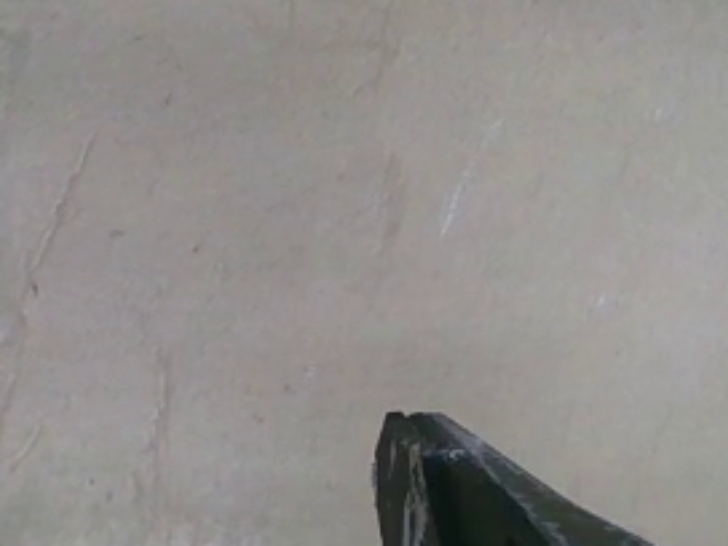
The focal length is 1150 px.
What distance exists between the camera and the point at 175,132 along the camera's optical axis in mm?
288

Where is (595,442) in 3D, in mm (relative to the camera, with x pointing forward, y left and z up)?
(357, -67, -50)

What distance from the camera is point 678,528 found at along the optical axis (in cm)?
37.5

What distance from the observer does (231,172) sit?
0.30 meters

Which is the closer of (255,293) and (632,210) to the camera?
(255,293)

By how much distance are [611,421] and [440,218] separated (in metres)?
0.09

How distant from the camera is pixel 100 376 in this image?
0.29 meters

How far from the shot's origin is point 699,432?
1.226ft

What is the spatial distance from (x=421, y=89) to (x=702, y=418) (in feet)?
0.46

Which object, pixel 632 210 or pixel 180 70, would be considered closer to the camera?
pixel 180 70

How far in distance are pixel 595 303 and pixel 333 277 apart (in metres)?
0.09

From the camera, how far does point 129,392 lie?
11.47 inches

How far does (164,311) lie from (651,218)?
0.494ft

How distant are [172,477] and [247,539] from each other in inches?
1.12

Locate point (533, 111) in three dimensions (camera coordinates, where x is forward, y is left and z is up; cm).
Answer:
(33.3, -4.6, 4.6)

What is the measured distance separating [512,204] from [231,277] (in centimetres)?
8.5

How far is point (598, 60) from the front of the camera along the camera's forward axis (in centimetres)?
34.0

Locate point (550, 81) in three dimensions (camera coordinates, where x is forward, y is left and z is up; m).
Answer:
(0.334, -0.051, 0.054)

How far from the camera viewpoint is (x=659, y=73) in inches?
13.76

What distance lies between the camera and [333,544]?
32.3 centimetres
